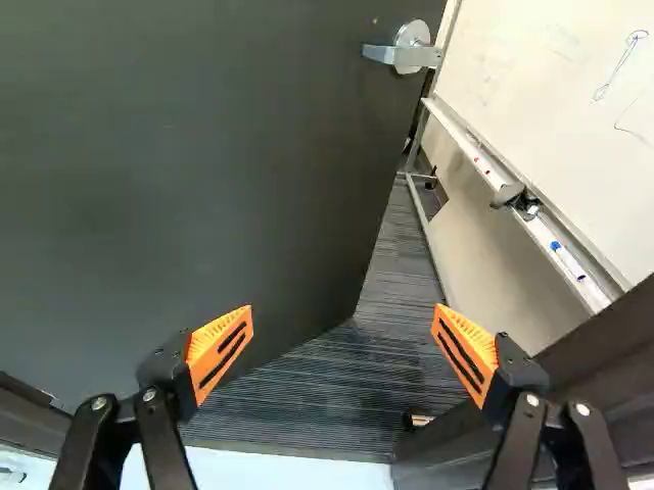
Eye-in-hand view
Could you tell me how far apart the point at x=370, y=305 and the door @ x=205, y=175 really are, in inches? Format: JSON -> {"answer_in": 39.2}
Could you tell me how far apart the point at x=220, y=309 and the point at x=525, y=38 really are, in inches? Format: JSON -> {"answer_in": 52.9}
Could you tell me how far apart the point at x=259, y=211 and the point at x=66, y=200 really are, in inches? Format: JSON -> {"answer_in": 11.0}
